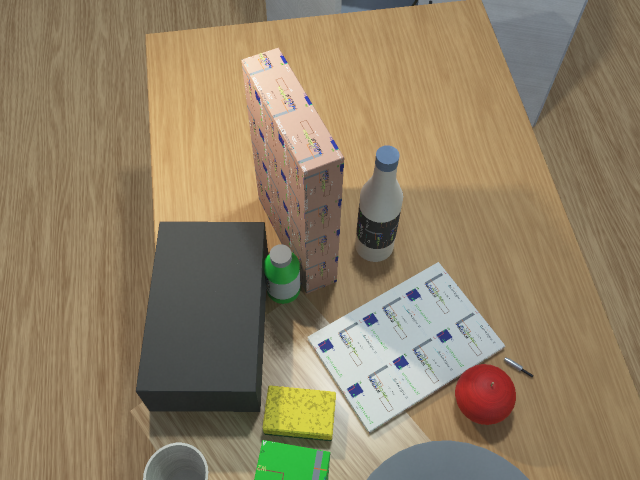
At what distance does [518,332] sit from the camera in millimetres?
1017

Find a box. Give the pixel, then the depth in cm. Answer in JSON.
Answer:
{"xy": [295, 167], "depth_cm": 80.7}

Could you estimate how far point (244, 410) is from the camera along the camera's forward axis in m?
0.949

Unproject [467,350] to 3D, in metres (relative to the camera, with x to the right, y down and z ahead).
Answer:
(0.209, 0.157, 0.991)

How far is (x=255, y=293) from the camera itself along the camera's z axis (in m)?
0.950

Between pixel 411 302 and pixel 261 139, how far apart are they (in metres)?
0.325

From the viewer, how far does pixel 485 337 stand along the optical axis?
1.001 metres

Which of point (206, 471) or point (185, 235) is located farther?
point (185, 235)

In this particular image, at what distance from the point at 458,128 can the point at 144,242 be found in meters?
0.922

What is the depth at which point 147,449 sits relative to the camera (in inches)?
60.07

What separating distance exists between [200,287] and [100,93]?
1.285 m

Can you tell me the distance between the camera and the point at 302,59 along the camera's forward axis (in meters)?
1.288

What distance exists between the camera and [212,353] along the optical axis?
2.972 ft

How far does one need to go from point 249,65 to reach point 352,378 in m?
0.442

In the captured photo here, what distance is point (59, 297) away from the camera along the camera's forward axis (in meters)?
1.709

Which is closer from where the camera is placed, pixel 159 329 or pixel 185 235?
pixel 159 329

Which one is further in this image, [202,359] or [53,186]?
[53,186]

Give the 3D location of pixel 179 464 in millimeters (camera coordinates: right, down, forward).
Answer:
(-180, 287, 894)
